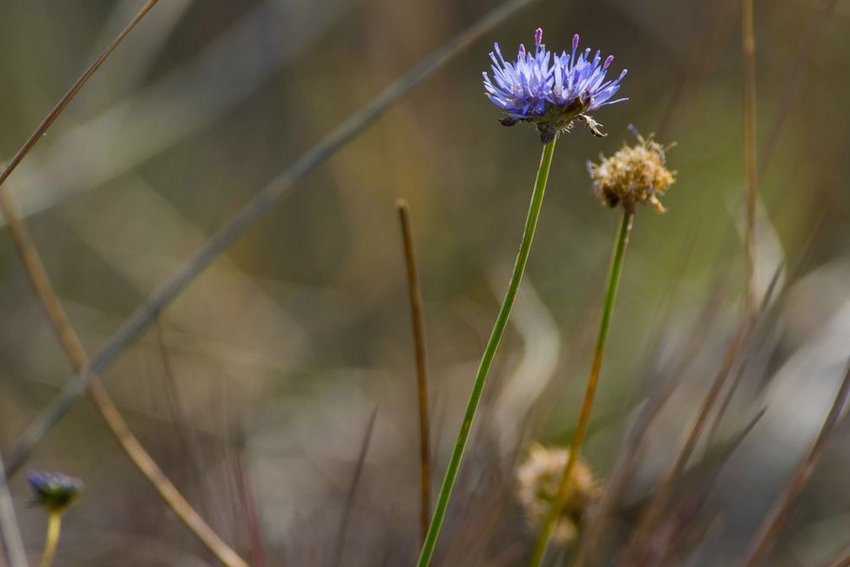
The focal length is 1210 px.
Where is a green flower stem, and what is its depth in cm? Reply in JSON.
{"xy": [467, 421], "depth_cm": 15.8}
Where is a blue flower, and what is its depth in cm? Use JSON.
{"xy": [550, 87], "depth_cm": 16.5}
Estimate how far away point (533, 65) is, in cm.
16.7
